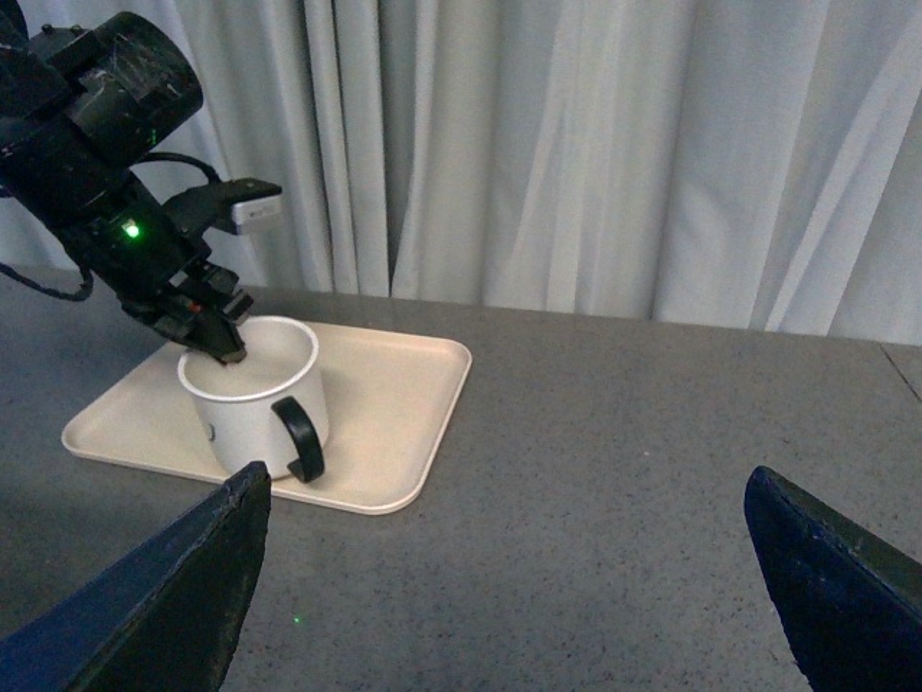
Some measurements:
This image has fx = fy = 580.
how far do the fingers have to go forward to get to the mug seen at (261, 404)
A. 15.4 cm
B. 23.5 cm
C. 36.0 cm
B
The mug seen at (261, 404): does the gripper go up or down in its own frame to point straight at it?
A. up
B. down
B
